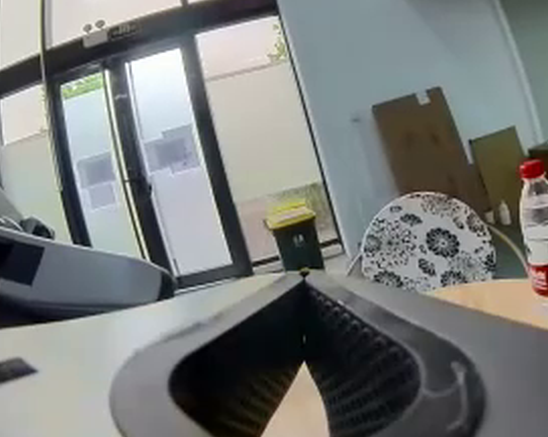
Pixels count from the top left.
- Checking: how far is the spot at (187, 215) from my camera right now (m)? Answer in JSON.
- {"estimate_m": 2.89}
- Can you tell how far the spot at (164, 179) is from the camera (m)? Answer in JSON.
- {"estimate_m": 2.83}
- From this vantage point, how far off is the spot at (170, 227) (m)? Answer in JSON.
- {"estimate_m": 2.92}
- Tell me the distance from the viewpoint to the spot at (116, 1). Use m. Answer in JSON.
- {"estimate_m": 2.46}
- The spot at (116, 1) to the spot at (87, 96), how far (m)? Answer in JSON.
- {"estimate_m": 1.03}
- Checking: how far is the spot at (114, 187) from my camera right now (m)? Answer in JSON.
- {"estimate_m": 2.86}
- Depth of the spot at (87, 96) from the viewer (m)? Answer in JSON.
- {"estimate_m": 2.69}
